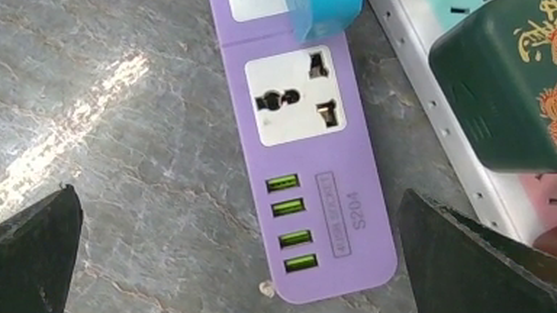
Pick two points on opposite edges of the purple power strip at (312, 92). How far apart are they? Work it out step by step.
Real size ≈ 4.7 cm
Opposite edges: (236, 110), (356, 82)
Apparent size = √((356 - 236)² + (110 - 82)²) = 123 px
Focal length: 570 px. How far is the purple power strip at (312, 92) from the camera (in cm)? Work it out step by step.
Depth = focal length × real size / apparent size = 570 × 4.7 / 123 = 21.8 cm
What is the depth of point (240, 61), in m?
0.219
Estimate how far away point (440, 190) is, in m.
0.247
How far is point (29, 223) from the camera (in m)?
0.120
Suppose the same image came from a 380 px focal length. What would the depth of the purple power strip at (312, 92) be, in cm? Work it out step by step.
Depth = focal length × real size / apparent size = 380 × 4.7 / 123 = 14.5 cm
